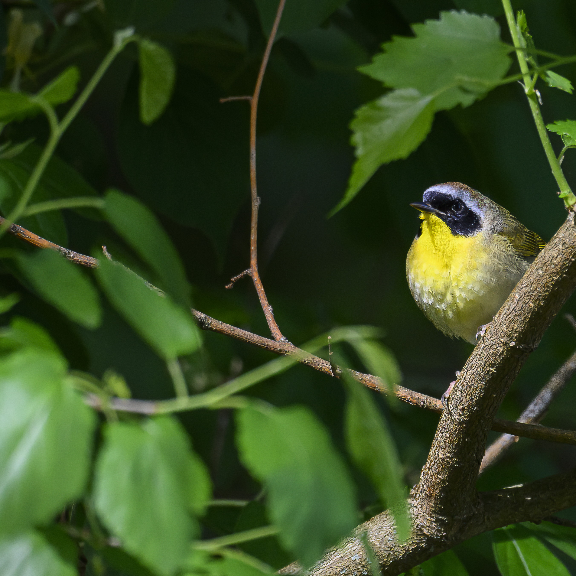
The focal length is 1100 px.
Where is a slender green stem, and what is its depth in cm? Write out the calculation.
Pixel: (236, 538)
Edges: (192, 547), (277, 529)
Apparent span = √((277 - 192)² + (547 - 529)²) = 87 px
Real span ≈ 2.9 cm
Distance = focal length × real span / apparent span = 1100 × 2.9 / 87 = 36.7 cm
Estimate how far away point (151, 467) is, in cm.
31.8
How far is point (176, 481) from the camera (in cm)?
31.8
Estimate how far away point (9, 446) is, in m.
0.310
